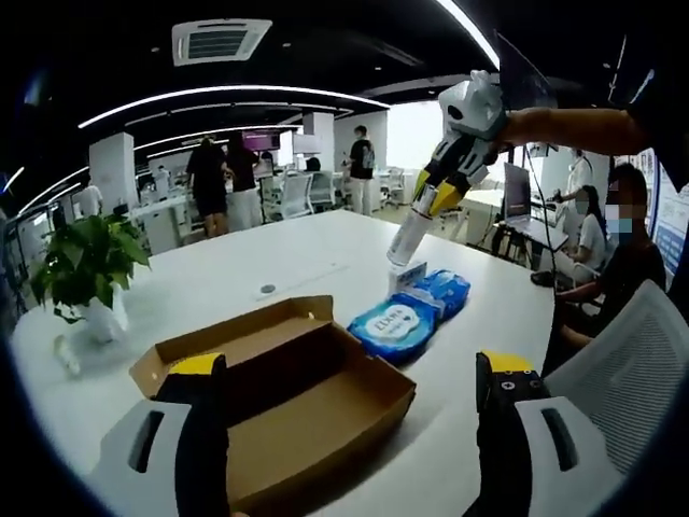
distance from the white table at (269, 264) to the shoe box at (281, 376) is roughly 18.1 in
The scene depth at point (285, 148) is 213.8 in.
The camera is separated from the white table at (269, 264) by 26.7 in.
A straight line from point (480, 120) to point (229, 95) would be 219.1 in long.
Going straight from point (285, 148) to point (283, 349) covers 245.0 in.
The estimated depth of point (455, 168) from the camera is 11.0 in.
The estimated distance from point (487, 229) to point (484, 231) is 2.2 in.
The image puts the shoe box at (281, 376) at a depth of 10.7 in.
